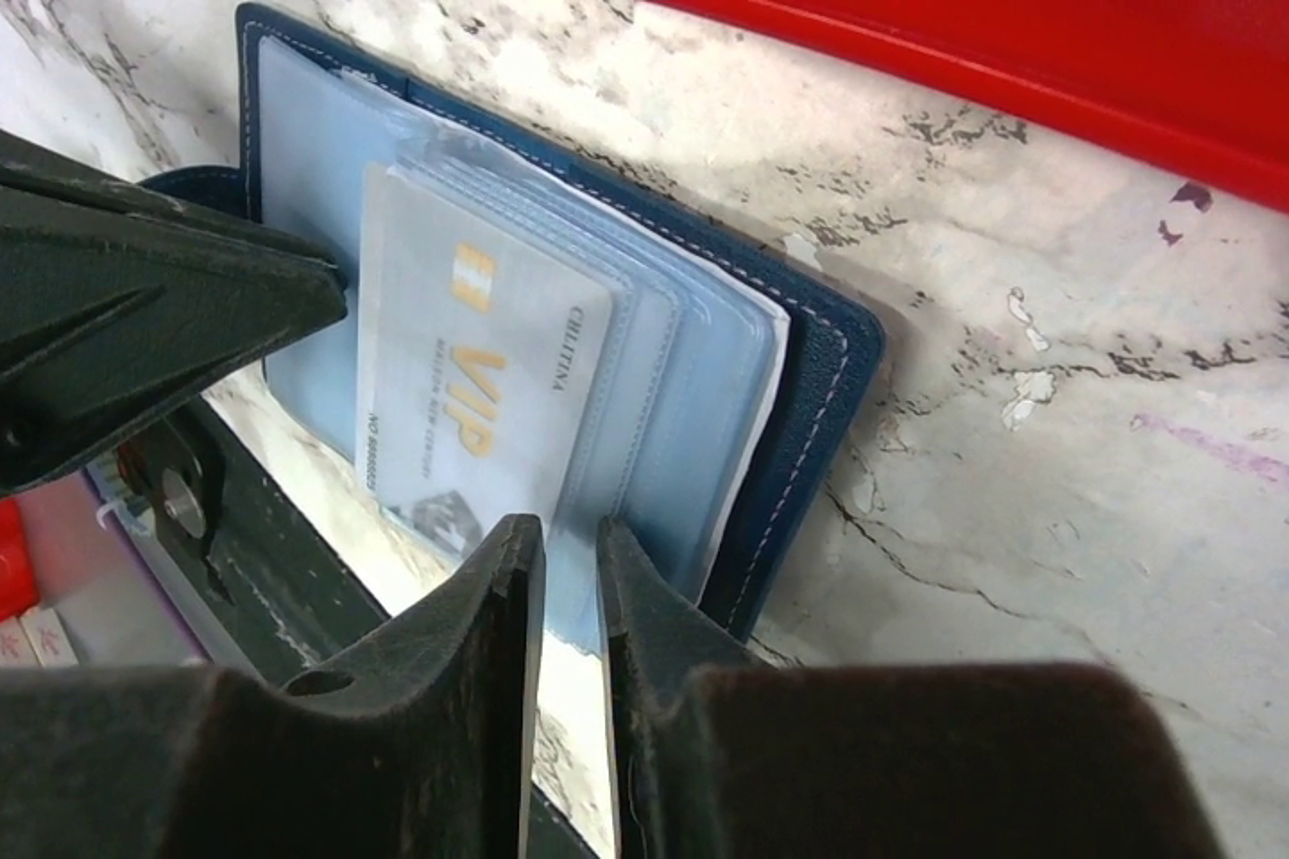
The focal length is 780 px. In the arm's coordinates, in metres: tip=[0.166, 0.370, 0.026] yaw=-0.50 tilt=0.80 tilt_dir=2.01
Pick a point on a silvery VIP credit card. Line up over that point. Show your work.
Silvery VIP credit card: at (482, 317)
Spot straight below the gripper: (579, 524)
Error right in the picture ~ -0.019 m
Error up in the picture ~ 0.040 m
Picture right, in the arm's axes = (cos(yaw), sin(yaw)) = (cos(-0.50), sin(-0.50)) = (0.878, -0.479)
Picture up, in the arm's axes = (-sin(yaw), cos(yaw)) = (0.479, 0.878)
Move = error right * picture right + error up * picture up = -0.019 * (0.878, -0.479) + 0.040 * (0.479, 0.878) = (0.002, 0.044) m
New position = tip + move = (0.166, 0.370) + (0.002, 0.044) = (0.168, 0.414) m
Length of the move = sqrt(0.002**2 + 0.044**2) = 0.044 m
Lined up before the move (within 0.02 m)? 0.044 >= 0.02, so no
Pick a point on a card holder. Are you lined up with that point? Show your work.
Card holder: at (835, 344)
Spot straight below the gripper: (579, 524)
Error right in the picture ~ 0.045 m
Error up in the picture ~ 0.046 m
Picture right, in the arm's axes = (cos(yaw), sin(yaw)) = (cos(-0.50), sin(-0.50)) = (0.878, -0.479)
Picture up, in the arm's axes = (-sin(yaw), cos(yaw)) = (0.479, 0.878)
Move = error right * picture right + error up * picture up = 0.045 * (0.878, -0.479) + 0.046 * (0.479, 0.878) = (0.062, 0.019) m
New position = tip + move = (0.166, 0.370) + (0.062, 0.019) = (0.228, 0.389) m
Length of the move = sqrt(0.062**2 + 0.019**2) = 0.065 m
Lined up (within 0.02 m)? 0.065 >= 0.02, so no
